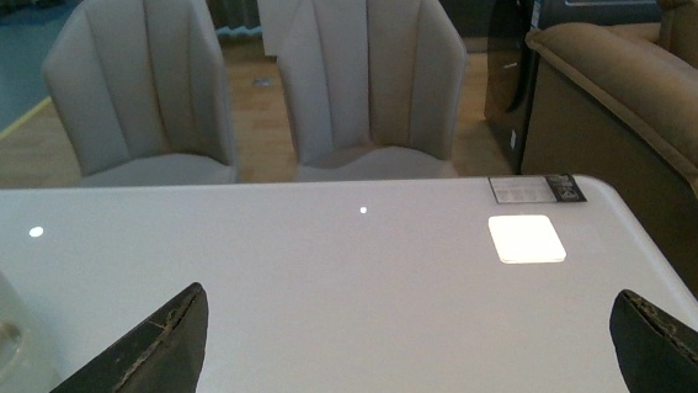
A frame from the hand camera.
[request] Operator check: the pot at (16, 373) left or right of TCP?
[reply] left
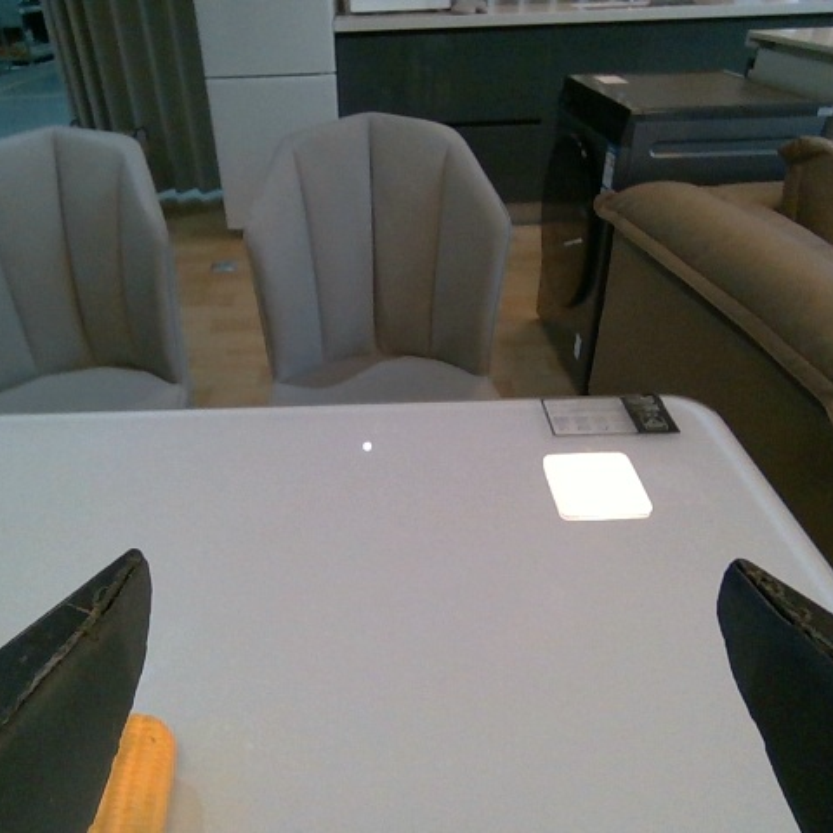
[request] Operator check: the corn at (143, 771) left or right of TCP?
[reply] left
